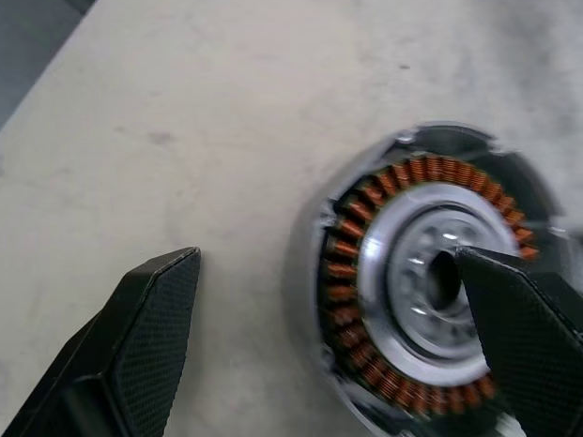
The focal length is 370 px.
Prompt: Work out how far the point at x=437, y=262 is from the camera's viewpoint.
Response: 10.2 centimeters.

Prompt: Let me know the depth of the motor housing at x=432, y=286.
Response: 10.1 centimeters.

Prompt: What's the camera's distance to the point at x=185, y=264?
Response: 8.6 centimeters.

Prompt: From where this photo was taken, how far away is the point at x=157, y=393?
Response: 6.9 centimeters.

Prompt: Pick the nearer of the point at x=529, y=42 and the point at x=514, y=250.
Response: The point at x=514, y=250.

